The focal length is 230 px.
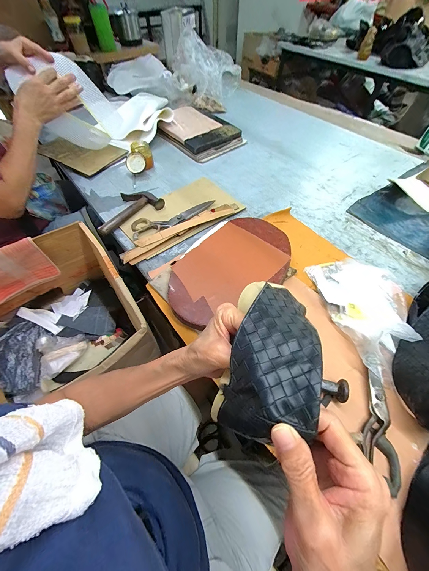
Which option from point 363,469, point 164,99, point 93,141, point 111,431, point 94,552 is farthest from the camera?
point 164,99

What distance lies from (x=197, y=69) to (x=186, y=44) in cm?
13.4

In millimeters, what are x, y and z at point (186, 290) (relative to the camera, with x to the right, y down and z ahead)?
(-54, 10, 435)

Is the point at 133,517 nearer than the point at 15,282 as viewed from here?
Yes

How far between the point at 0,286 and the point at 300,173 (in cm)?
86.4

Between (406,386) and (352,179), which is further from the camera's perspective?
(352,179)

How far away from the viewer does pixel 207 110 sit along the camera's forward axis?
3.217 feet

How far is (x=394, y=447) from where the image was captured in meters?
0.311

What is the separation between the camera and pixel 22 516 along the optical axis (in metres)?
0.146

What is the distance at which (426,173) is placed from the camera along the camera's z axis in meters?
0.643

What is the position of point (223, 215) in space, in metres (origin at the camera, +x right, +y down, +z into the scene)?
(0.023, -0.177, 0.578)

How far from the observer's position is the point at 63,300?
2.156ft

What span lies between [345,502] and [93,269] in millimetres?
718

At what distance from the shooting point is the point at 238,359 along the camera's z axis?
0.610 feet

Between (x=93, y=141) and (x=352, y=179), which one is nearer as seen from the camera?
(x=352, y=179)

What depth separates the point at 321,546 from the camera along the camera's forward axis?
4.72 inches

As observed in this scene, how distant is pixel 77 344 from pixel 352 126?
2.021 metres

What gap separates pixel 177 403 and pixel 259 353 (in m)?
0.396

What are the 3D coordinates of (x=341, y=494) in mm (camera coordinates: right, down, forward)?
(77, 126, 137)

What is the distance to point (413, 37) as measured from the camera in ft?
4.272

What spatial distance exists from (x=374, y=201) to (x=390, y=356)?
462 mm

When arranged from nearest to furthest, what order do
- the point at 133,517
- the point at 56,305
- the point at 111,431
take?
the point at 133,517 < the point at 111,431 < the point at 56,305

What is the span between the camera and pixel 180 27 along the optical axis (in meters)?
1.119
